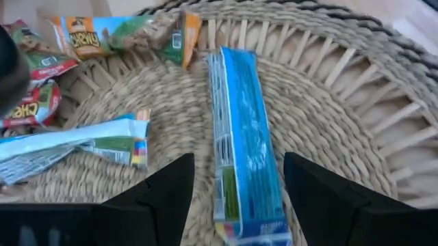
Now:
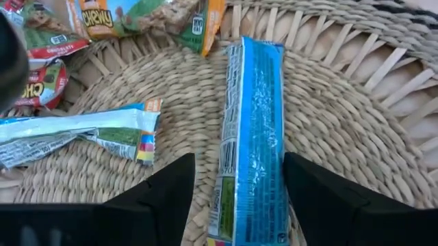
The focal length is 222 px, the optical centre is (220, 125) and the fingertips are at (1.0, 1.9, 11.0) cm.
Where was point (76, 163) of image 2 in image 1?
[75, 174]
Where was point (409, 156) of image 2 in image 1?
[363, 138]
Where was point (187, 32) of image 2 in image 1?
[168, 47]
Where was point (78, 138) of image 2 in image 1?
[75, 150]
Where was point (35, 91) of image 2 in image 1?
[31, 110]
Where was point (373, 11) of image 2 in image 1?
[326, 19]
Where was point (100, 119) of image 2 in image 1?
[95, 130]
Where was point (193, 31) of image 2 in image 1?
[173, 45]
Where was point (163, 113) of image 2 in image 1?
[153, 121]
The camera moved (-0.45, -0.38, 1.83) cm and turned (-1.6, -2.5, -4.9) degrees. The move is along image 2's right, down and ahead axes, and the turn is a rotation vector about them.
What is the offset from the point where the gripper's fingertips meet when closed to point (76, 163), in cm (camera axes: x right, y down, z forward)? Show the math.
Same point in image 1: (75, 174)
Lens distortion: small
Corrected for the turn = (75, 174) rotated by (1.6, 2.5, 4.9) degrees = (86, 155)
Shift in x = 86 − 76 = 10 px
Pixels from centre = 86 − 220 = -134 px
Depth = (focal length × move right − pixels from centre × move ahead) ÷ shift = (222 × (-0.45) − (-134) × 1.83) ÷ 10 = (-99.9 − (-245.22)) ÷ 10 = 145.32 ÷ 10 = 14.5 cm
Right of the camera = (x − centre x) × depth ÷ focal length = (76 − 220) × 14.5 ÷ 222 = -9.4 cm
Down from the camera = (y − centre y) × depth ÷ focal length = (163 − 125) × 14.5 ÷ 222 = 2.5 cm
From the fingertips = (right, down, depth) − fingertips = (-9.4, 2.5, 14.5) − (1.0, 1.9, 11.0) = (-10.4, 0.6, 3.5) cm
Between the fingers? no
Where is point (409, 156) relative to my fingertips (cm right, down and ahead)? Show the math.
Same point in image 1: (363, 138)
Lens distortion: small
Corrected for the turn = (363, 138) rotated by (1.6, 2.5, 4.9) degrees = (375, 145)
Shift in x = 375 − 409 = -34 px
Pixels from centre = 375 − 220 = 155 px
Depth = (focal length × move right − pixels from centre × move ahead) ÷ shift = (222 × (-0.45) − 155 × 1.83) ÷ (-34) = (-99.9 − 283.65) ÷ (-34) = -383.55 ÷ (-34) = 11.3 cm
Right of the camera = (x − centre x) × depth ÷ focal length = (409 − 220) × 11.3 ÷ 222 = 9.6 cm
Down from the camera = (y − centre y) × depth ÷ focal length = (156 − 125) × 11.3 ÷ 222 = 1.6 cm
From the fingertips = (right, down, depth) − fingertips = (9.6, 1.6, 11.3) − (1.0, 1.9, 11.0) = (8.6, -0.3, 0.3) cm
Between the fingers? no
